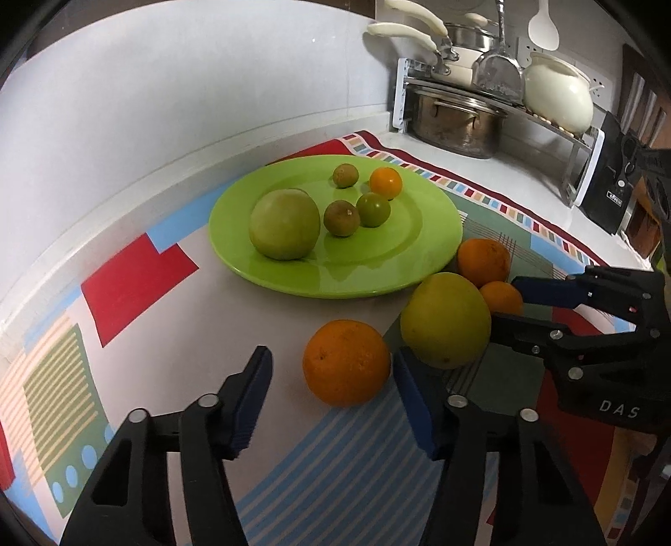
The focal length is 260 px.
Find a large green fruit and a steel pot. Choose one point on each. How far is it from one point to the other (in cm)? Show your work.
Large green fruit: pixel (285, 229), depth ≈ 15.5 cm
Steel pot: pixel (453, 122), depth ≈ 35.5 cm
Gap in the image plane ≈ 35.2 cm
Depth gap = 35.5 - 15.5 = 20.0 cm
Distance = sqrt(gap in the image plane^2 + depth gap^2) = sqrt(35.2^2 + 20.0^2) = 40.5 cm
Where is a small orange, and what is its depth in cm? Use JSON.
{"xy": [501, 296], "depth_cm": 13.3}
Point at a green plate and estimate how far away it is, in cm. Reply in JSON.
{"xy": [235, 261], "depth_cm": 16.2}
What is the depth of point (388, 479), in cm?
9.4
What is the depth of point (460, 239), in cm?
17.9
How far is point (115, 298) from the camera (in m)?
0.157
